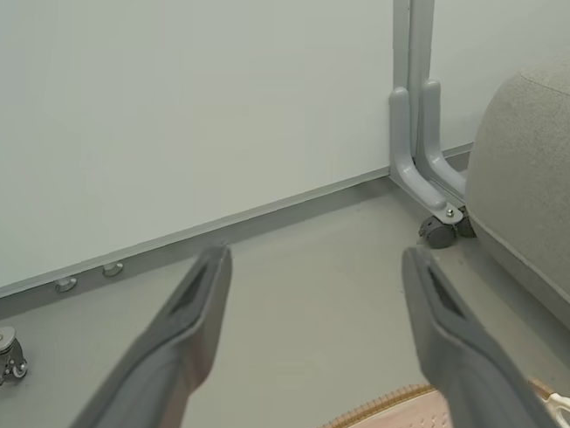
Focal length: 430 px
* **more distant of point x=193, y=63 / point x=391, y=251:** point x=391, y=251
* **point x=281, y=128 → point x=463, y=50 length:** 37.3 cm
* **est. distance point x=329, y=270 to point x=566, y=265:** 37.7 cm
